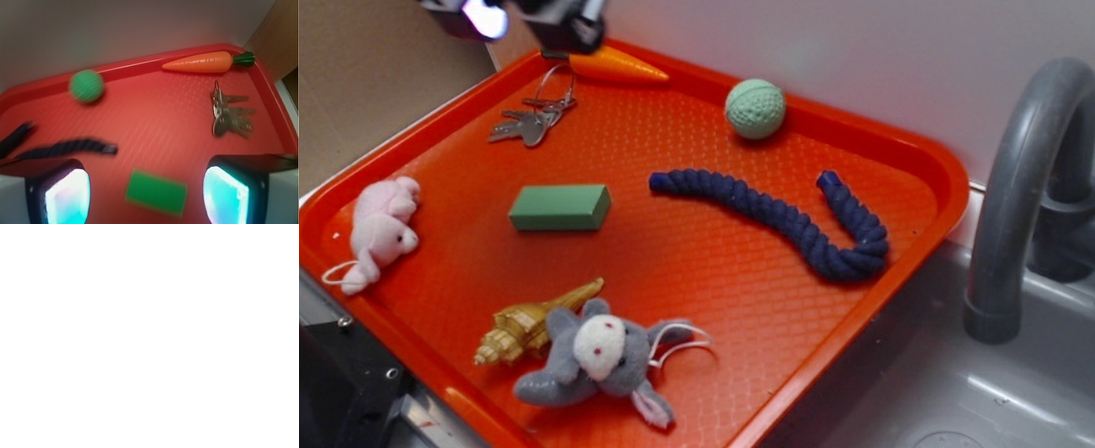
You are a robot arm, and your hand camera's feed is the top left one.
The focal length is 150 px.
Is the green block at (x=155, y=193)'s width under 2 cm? Nope.
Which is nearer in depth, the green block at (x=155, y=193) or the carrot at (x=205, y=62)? The green block, I think.
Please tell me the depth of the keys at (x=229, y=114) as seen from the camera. It's 19.4 cm away.
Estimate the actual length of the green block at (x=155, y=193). About 6.5 cm.
